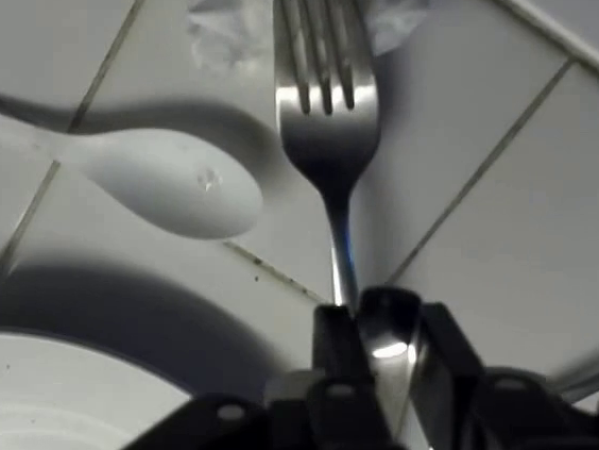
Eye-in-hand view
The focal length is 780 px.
The point at (x=135, y=31) has a depth from the camera of 22.6 centimetres.
Of the shiny metal utensil seen at (x=393, y=353) and the white spoon seen at (x=170, y=177), the lower depth value goes to the shiny metal utensil.
The camera is separated from the point at (x=154, y=387) by 24.9 centimetres.
The 3D distance between the point at (x=22, y=444) and the point at (x=345, y=149) comes to 16.6 centimetres.
The image puts the fork seen at (x=331, y=107) at a depth of 20.8 centimetres.
Between the point at (x=345, y=149) and the point at (x=525, y=246), the object deeper in the scene is the point at (x=525, y=246).
The point at (x=22, y=444) lies at roughly 27.7 centimetres from the camera.
The distance from the camera to the point at (x=526, y=38) is 22.2 centimetres.
